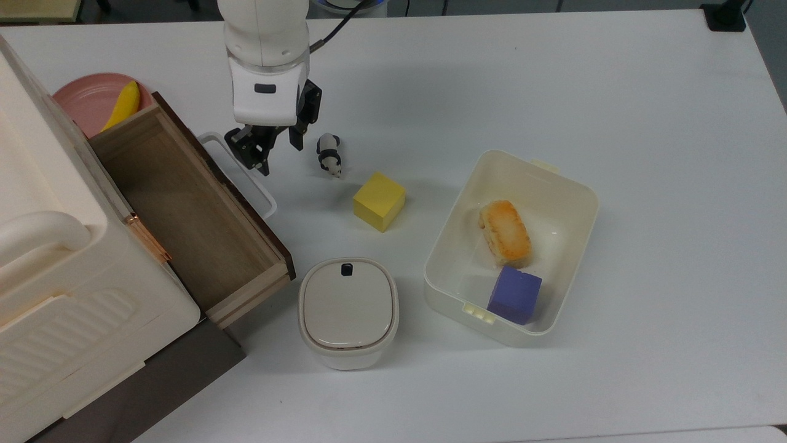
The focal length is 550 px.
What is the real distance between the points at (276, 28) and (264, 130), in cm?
18.0
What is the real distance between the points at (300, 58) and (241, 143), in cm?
14.3
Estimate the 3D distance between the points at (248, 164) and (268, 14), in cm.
24.2
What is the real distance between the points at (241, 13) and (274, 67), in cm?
6.9
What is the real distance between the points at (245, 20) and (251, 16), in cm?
0.9
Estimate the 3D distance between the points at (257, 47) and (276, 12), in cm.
5.0
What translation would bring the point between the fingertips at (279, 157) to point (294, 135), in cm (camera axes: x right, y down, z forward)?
2.2, -2.9, -0.7
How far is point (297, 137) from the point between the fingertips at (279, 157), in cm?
3.9
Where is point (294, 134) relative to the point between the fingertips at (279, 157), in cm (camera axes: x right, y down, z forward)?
2.3, -3.0, -1.1
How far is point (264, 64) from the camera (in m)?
0.555
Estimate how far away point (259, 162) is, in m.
0.715
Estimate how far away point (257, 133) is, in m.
0.667
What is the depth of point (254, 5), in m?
0.486
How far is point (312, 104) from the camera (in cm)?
72.2
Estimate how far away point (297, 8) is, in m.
0.509
